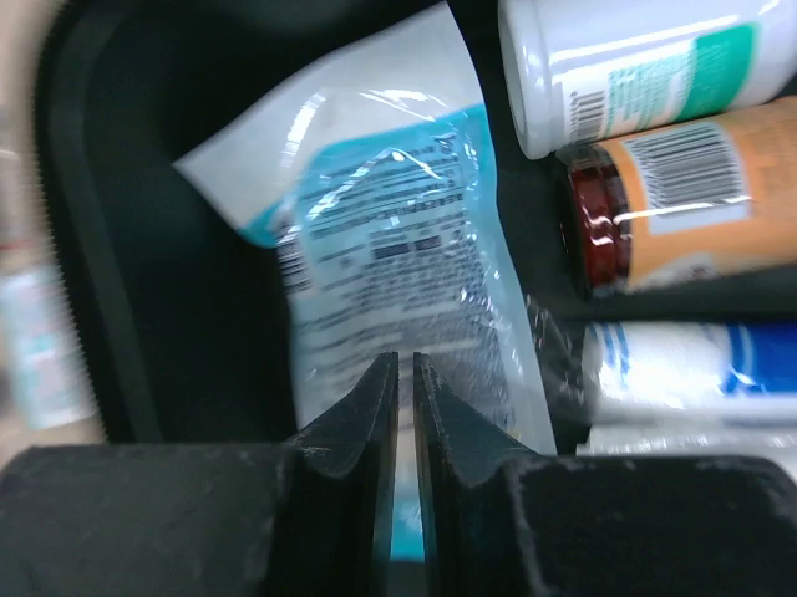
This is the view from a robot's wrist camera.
Query: Align with the white bottle at pixel (604, 69): left or right?
Result: right
Query: What advance is still needed to bring the fingertips level with the white bottle at pixel (604, 69) (millimeters)?
Result: about 35 mm
